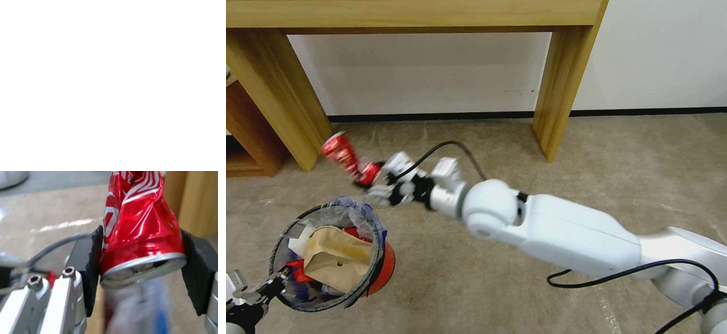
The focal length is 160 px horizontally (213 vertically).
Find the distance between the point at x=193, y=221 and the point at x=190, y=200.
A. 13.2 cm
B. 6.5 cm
A. 13.2 cm
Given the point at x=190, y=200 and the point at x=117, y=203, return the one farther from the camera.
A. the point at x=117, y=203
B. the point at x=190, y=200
B. the point at x=190, y=200
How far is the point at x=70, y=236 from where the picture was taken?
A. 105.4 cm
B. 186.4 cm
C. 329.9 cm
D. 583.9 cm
A. 105.4 cm
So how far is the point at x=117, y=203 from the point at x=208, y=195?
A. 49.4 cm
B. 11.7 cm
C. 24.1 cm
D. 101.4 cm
D. 101.4 cm
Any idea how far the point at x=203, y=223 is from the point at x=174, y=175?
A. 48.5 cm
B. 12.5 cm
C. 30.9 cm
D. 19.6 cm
C. 30.9 cm
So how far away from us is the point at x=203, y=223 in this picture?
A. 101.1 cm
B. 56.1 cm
A. 101.1 cm
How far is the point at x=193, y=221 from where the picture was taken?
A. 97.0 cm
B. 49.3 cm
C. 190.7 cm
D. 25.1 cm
A. 97.0 cm
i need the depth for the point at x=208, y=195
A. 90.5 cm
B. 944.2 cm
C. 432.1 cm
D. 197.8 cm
A. 90.5 cm
